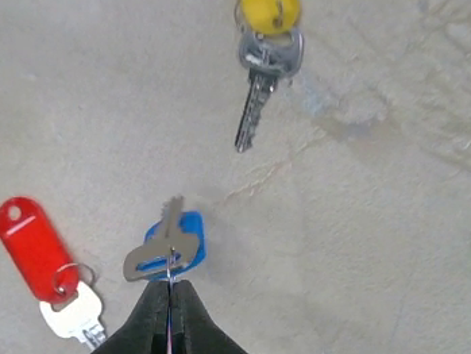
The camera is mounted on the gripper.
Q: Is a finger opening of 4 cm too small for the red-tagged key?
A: No.
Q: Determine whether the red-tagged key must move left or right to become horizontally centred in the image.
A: Right.
